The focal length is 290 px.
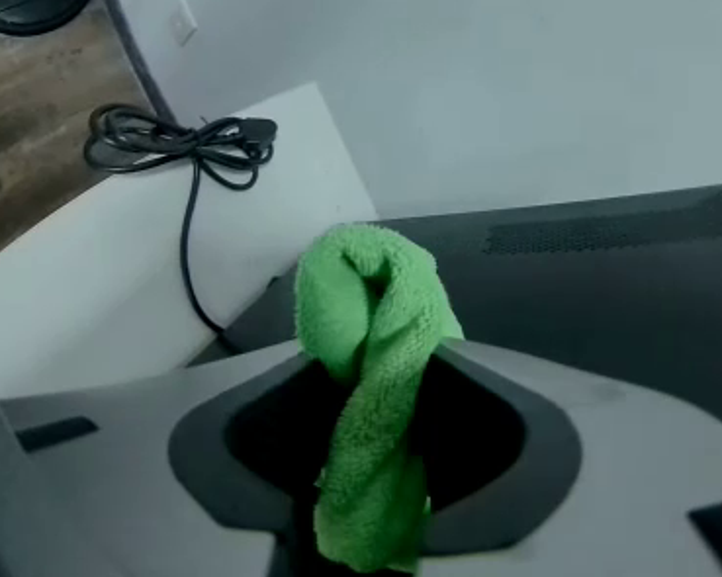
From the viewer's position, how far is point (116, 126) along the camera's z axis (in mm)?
153

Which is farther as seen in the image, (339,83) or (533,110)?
(339,83)

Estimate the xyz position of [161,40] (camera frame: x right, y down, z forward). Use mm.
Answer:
(-552, -602, 516)

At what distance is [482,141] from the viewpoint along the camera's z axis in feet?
1.275

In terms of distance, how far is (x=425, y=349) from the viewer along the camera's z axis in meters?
0.084

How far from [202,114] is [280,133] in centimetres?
53.3

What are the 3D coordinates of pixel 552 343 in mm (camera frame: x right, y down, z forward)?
(93, 32, 135)

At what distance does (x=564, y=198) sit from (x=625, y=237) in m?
0.302

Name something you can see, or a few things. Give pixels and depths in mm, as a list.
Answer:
- twisted green cloth [372,290]: 90 mm

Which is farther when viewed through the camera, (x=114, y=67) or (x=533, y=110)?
(x=114, y=67)

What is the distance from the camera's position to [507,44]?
0.881 feet

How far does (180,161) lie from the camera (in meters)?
0.227

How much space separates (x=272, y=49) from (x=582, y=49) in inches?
20.28

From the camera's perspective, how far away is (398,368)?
0.083 m

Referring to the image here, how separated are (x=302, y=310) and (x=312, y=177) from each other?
30.4 centimetres

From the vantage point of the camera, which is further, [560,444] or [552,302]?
[552,302]

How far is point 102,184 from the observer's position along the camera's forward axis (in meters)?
0.183

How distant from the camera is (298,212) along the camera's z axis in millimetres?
344
